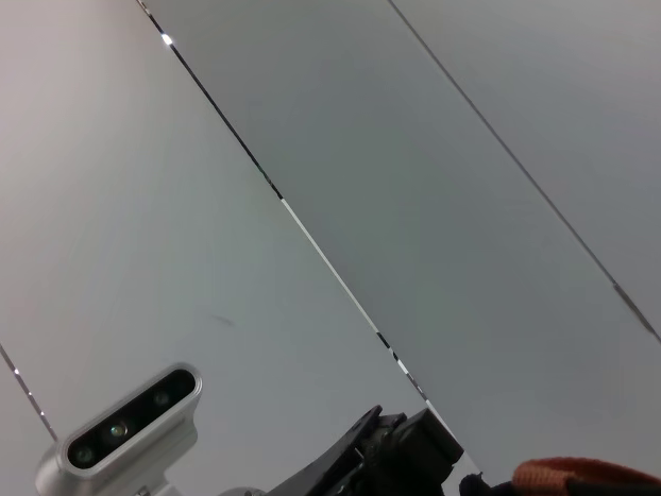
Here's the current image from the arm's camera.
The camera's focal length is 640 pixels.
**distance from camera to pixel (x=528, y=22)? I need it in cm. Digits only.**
46.5

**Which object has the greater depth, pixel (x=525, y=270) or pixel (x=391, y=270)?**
pixel (x=391, y=270)

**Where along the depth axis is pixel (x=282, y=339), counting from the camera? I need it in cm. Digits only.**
82.7

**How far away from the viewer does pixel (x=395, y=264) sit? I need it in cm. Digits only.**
74.4

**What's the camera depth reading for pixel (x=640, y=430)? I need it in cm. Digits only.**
57.1

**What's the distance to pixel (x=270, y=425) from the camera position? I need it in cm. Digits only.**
79.3

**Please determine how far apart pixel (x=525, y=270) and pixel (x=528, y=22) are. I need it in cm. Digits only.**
22.3

